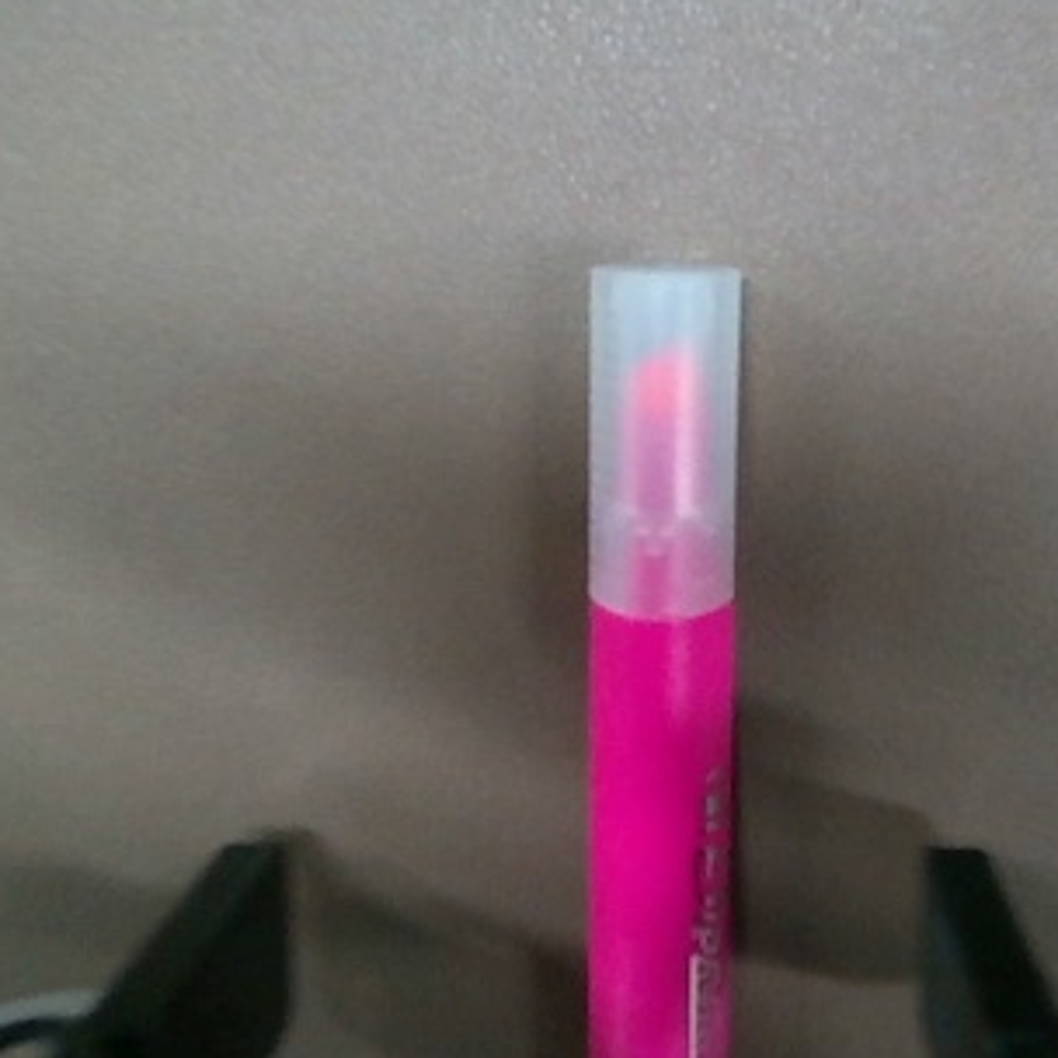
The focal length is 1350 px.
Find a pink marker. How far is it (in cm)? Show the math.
Location: (666, 321)
Endpoints: (594, 738), (733, 740)
Size in pixels = √((733 − 594)² + (740 − 738)²) = 139 px
Real size ≈ 1.5 cm
Depth = focal length × real size / size in pixels = 1350 × 1.5 / 139 = 14.6 cm
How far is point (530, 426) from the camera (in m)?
0.148
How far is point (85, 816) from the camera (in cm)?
15.6
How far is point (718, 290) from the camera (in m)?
0.140
